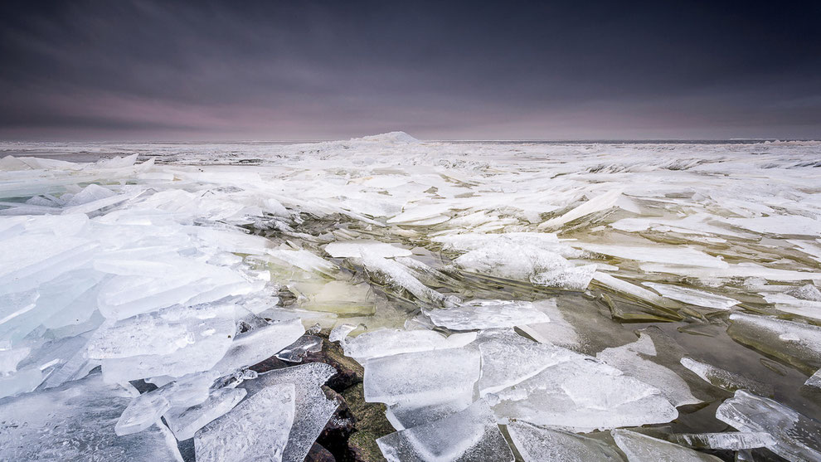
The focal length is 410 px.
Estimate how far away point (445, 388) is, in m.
1.635
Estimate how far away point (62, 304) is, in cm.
173.3
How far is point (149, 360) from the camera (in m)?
1.553
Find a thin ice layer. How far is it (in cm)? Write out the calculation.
Position in the image: (583, 398)
Edge pixels: (487, 395), (674, 406)
Apparent size = sqrt((674 - 487)**2 + (406 - 395)**2) = 187 px
Physical size ~ 73.9 cm
Distance from the camera = focal length * physical size / apparent size = 410 * 73.9 / 187 = 162.0 cm
